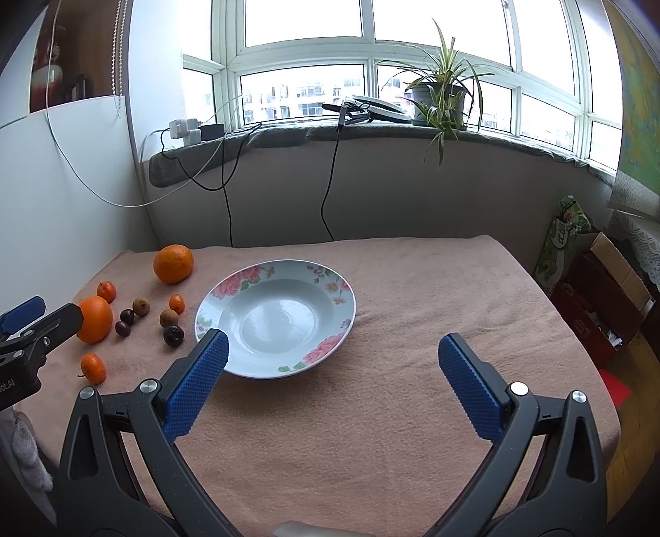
Prompt: Give me the range from the camera to the point at (456, 264).
Response: 35.8 centimetres

Prompt: Range to the point at (472, 141)?
Response: 46.4 centimetres

Prompt: 31 centimetres: is the point at (317, 385) farther than that from the camera? Write 1 for yes and 0 for no.
Response: 0

Prompt: the camera and the point at (267, 54) more than 200 centimetres apart? Write 1 for yes and 0 for no.
Response: 0

Prompt: Is the point at (455, 93) nearer the camera than the point at (192, 100), or is it the reverse?
Response: The point at (455, 93)

